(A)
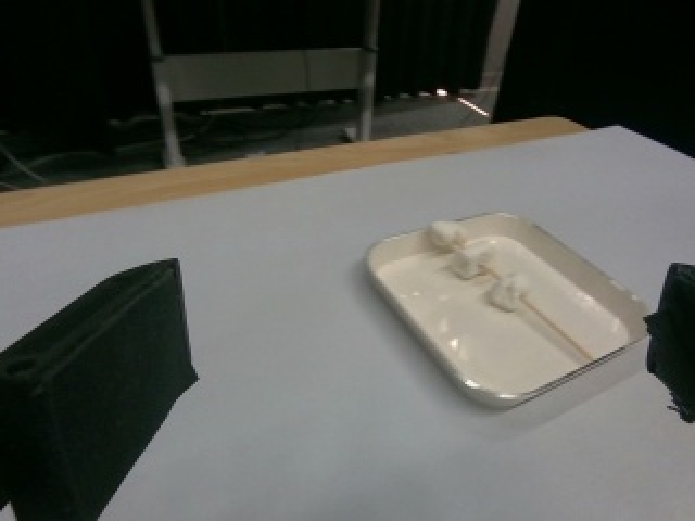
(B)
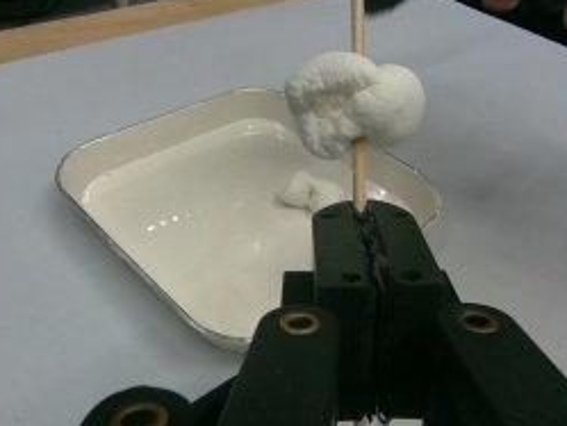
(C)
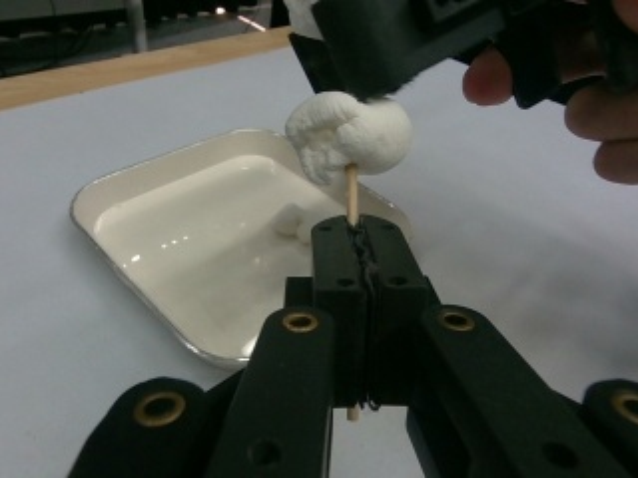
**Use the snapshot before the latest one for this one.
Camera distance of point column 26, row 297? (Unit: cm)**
Approx. 20.9 centimeters.

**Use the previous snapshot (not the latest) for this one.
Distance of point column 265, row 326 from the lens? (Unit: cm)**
Approx. 7.2 centimeters.

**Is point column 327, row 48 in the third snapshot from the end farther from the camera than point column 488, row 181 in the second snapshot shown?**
Yes.

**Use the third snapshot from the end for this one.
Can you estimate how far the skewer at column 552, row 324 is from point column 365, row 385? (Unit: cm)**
Approx. 13.3 centimeters.

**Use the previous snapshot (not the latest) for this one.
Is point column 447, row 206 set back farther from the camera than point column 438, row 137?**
No.

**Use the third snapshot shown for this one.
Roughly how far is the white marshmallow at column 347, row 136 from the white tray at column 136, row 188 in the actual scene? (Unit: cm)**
Approx. 19.7 centimeters.

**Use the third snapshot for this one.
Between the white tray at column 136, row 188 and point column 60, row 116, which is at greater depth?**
Point column 60, row 116.

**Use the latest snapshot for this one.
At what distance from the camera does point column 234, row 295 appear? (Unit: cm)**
Approx. 22.1 centimeters.

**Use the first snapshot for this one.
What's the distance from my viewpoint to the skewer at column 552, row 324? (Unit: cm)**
Approx. 30.0 centimeters.

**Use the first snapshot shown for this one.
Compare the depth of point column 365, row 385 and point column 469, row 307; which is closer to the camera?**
Point column 365, row 385.

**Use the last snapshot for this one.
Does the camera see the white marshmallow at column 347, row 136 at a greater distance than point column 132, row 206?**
No.

